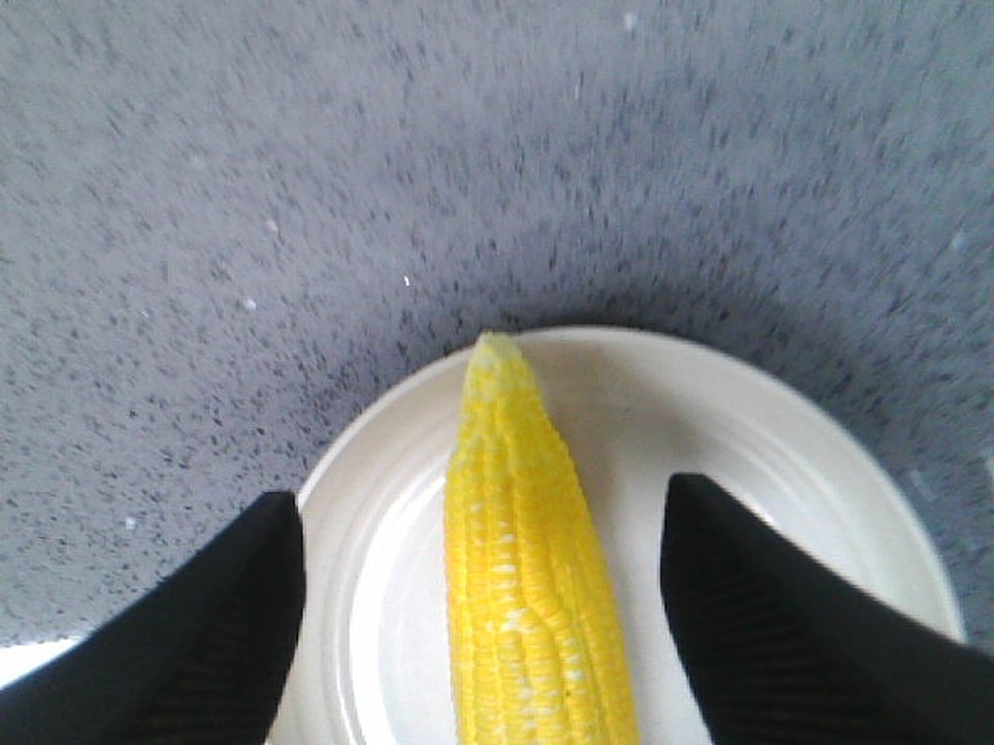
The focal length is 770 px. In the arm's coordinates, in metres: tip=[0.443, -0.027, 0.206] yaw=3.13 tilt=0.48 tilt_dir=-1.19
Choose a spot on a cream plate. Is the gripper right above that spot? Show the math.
Cream plate: at (646, 407)
Spot straight below the gripper: (531, 475)
Gap right in the picture ≈ 0.031 m
Gap up in the picture ≈ 0.017 m
Picture right, in the arm's axes = (cos(yaw), sin(yaw)) = (cos(3.13), sin(3.13)) = (-1.000, 0.012)
Picture up, in the arm's axes = (-sin(yaw), cos(yaw)) = (-0.012, -1.000)
Move = gap right × picture right + gap up × picture up = 0.031 × (-1.000, 0.012) + 0.017 × (-0.012, -1.000) = (-0.031, -0.017) m
Target = tip + move = (0.443, -0.027) + (-0.031, -0.017) = (0.412, -0.044) m
Distance to move = √((-0.031)² + (-0.017)²) = 0.035 m
Lined up (within 0.02 m)? 0.035 ≥ 0.02, so no
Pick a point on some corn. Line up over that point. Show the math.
Corn: at (539, 668)
Spot straight below the gripper: (531, 475)
Gap right in the picture ≈ 0.003 m
Gap up in the picture ≈ -0.046 m
Picture right, in the arm's axes = (cos(yaw), sin(yaw)) = (cos(3.13), sin(3.13)) = (-1.000, 0.012)
Picture up, in the arm's axes = (-sin(yaw), cos(yaw)) = (-0.012, -1.000)
Move = gap right × picture right + gap up × picture up = 0.003 × (-1.000, 0.012) + (-0.046) × (-0.012, -1.000) = (-0.002, 0.046) m
Target = tip + move = (0.443, -0.027) + (-0.002, 0.046) = (0.441, 0.019) m
Distance to move = √((-0.002)² + 0.046²) = 0.046 m
Lined up before the move (within 0.02 m)? 0.046 ≥ 0.02, so no
